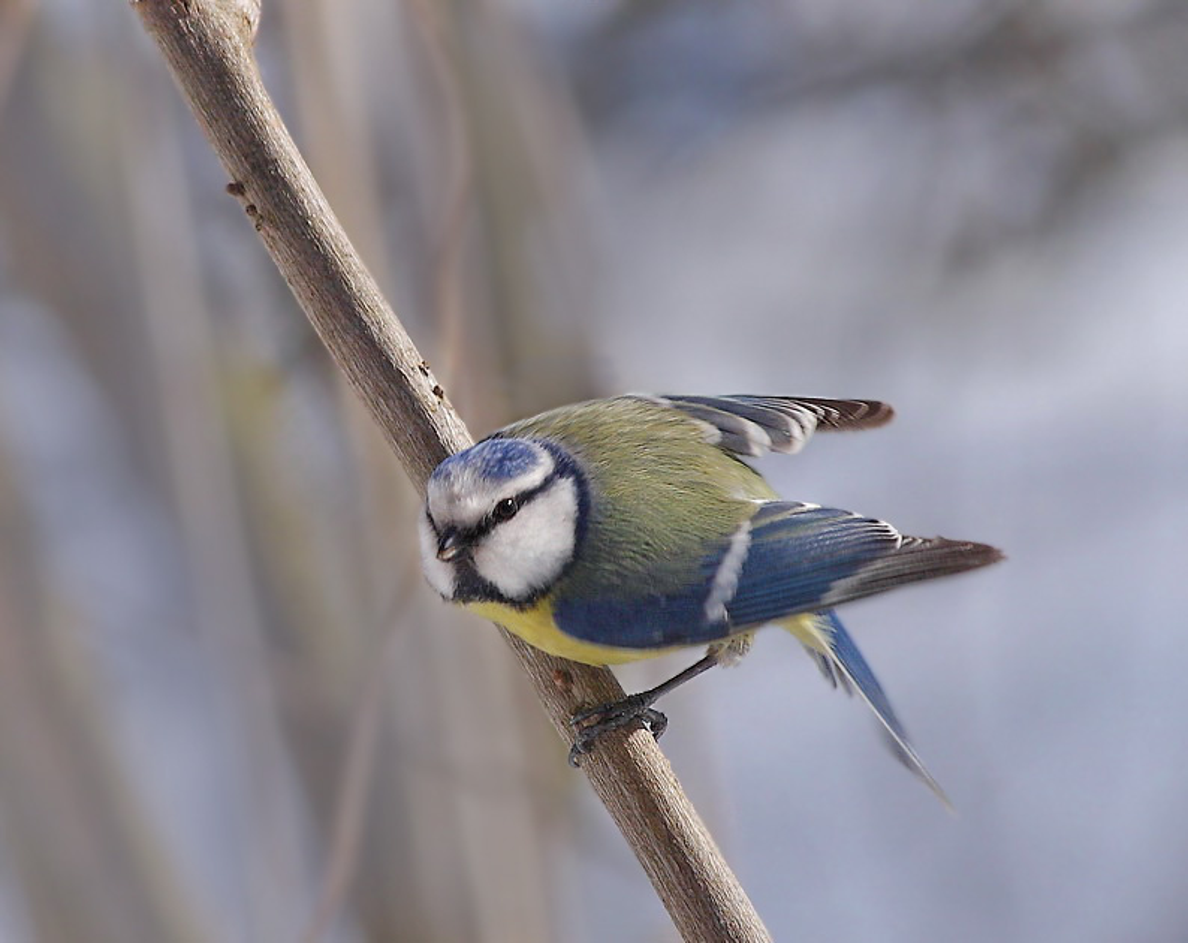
<question>is the blue tit over 0.03 m wide
(Y/N)</question>
<answer>Y</answer>
<question>From the camera, how far is the blue tit? In m, please.</question>
<answer>approximately 0.261 m</answer>
